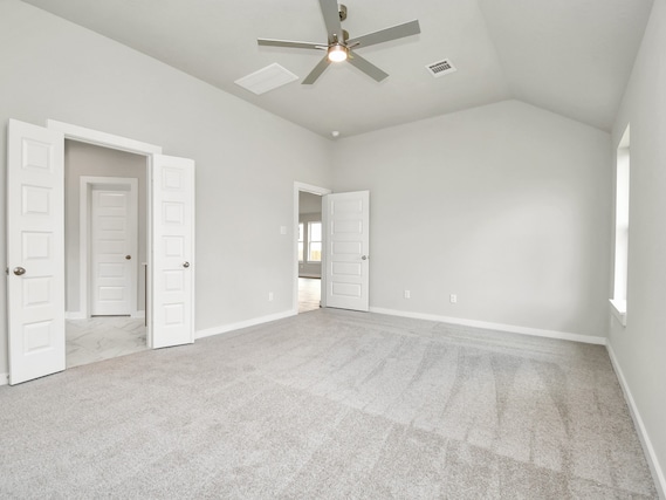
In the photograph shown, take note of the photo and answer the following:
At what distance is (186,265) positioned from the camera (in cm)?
359

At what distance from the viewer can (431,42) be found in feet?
10.0

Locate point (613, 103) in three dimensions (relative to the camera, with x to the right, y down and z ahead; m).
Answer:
(2.66, -1.39, 3.22)

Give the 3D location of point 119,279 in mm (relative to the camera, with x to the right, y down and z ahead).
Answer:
(-3395, 465, 5001)

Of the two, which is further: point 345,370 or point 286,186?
point 286,186

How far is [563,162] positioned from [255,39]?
381 cm

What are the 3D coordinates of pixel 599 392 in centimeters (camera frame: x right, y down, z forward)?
(209, 112, 265)

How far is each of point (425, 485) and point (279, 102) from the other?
4422 millimetres

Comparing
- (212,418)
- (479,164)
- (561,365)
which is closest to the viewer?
(212,418)

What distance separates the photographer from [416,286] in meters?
5.15

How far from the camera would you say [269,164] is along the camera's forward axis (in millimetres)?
4804

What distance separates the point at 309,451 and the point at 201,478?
0.56 m

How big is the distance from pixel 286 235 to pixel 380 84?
2.51 m

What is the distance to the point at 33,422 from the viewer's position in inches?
77.4

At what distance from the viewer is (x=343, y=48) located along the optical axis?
2.48m

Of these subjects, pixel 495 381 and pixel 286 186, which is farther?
pixel 286 186

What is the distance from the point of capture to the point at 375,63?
11.2ft

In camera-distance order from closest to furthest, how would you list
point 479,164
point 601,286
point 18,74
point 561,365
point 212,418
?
point 212,418
point 18,74
point 561,365
point 601,286
point 479,164

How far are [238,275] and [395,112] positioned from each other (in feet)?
10.6

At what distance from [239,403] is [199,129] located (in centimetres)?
315

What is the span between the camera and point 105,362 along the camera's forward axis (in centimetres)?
300

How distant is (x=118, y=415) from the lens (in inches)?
82.2

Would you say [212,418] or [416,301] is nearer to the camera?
[212,418]
